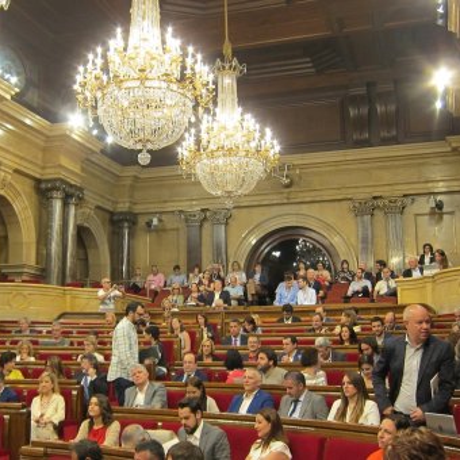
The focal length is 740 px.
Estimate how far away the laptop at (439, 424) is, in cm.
362.9
